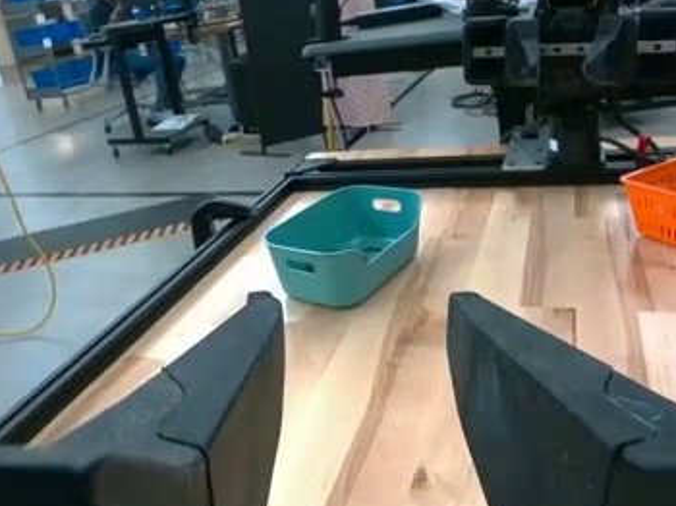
[request] how much further forward from the jaw tips to the teal basket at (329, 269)
[1] 27.2 cm
[2] 38.4 cm
[3] 19.3 cm
[reply] 2
